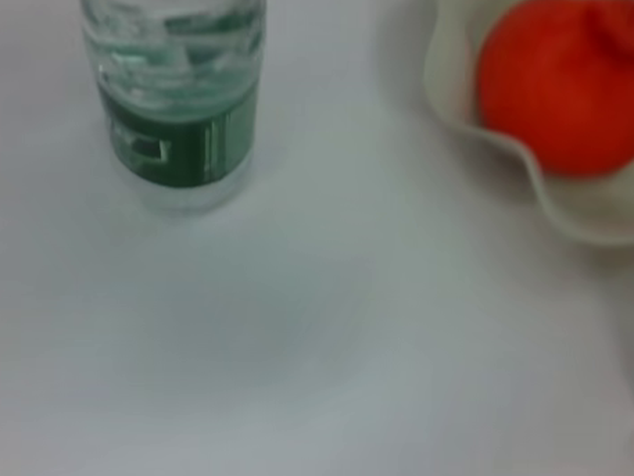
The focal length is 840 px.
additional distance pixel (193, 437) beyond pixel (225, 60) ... 0.058 m
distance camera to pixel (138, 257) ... 0.348 m
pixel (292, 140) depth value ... 0.378 m
